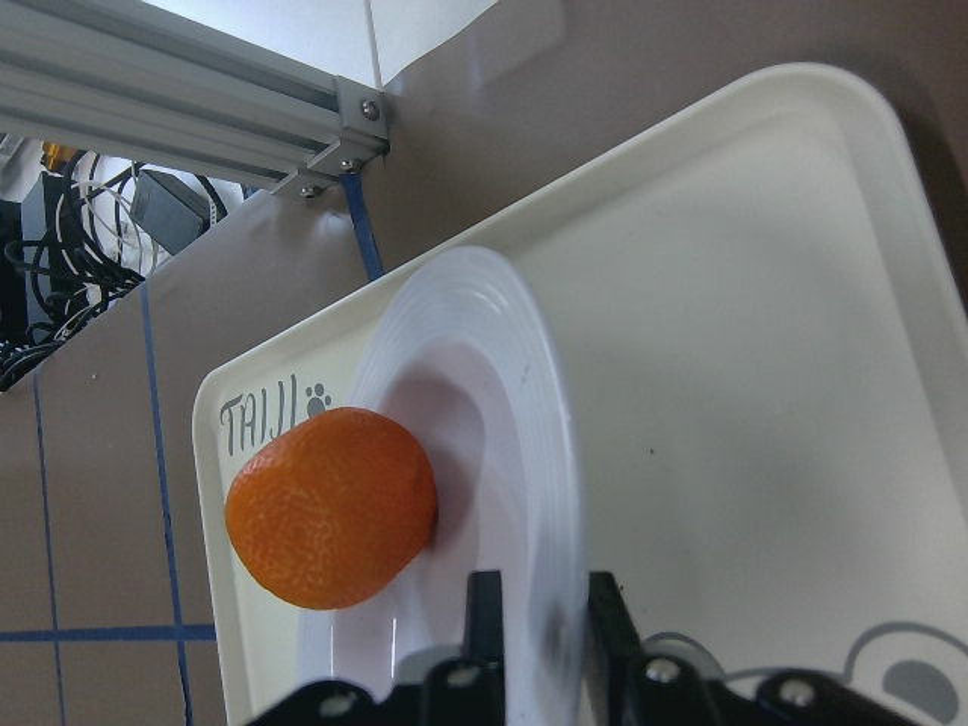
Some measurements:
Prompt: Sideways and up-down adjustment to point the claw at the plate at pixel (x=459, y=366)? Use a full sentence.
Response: Lining up the fingers on the plate at pixel (x=459, y=366) means moving them 2.2 centimeters left and 5.0 centimeters up.

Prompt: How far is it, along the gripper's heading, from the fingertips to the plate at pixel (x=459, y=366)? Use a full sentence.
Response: Moving straight along its axis, the tool tip reaches the level of the plate at pixel (x=459, y=366) after 8.8 centimeters.

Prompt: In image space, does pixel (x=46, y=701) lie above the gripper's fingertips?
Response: No.

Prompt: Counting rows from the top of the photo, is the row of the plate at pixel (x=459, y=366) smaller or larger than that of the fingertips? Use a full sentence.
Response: The row number is smaller for the plate at pixel (x=459, y=366).

